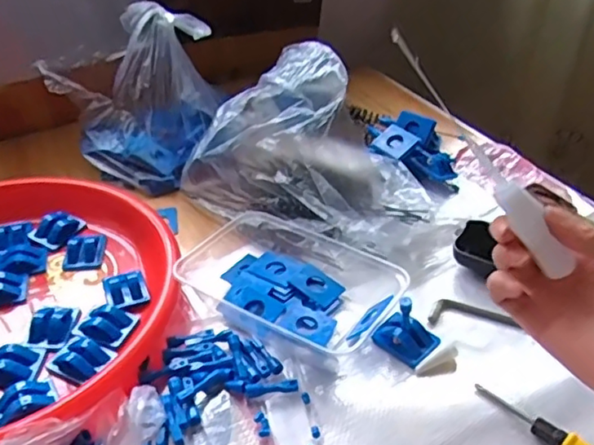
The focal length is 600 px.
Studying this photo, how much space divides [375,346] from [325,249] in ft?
0.333

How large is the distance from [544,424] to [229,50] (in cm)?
64.1

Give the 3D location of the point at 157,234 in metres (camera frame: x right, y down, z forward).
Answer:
(-0.123, 0.010, 0.534)

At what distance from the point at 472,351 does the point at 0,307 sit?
38.7 cm

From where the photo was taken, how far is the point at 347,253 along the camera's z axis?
522mm

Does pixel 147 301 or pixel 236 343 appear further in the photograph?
pixel 147 301

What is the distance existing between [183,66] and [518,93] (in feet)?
2.874

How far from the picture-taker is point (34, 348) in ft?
1.522

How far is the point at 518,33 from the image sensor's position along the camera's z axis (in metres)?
1.178

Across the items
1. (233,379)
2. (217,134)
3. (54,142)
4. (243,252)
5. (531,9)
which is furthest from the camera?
(531,9)

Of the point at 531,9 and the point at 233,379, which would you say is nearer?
the point at 233,379

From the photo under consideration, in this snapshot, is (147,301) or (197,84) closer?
(147,301)

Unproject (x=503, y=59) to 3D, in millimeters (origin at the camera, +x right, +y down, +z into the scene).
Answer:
(421, -334, 1233)

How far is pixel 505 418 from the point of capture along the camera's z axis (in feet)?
1.351

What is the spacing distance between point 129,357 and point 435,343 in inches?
9.10

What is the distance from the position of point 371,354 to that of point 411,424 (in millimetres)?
68

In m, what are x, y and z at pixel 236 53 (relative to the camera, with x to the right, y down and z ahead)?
(-0.086, -0.240, 0.854)

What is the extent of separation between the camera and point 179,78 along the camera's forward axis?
2.039ft

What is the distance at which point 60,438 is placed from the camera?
0.380m

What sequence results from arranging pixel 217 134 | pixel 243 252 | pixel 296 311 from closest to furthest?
pixel 296 311, pixel 243 252, pixel 217 134

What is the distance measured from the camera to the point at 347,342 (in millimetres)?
472

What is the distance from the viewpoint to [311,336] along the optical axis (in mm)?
468

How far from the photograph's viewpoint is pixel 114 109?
2.144ft
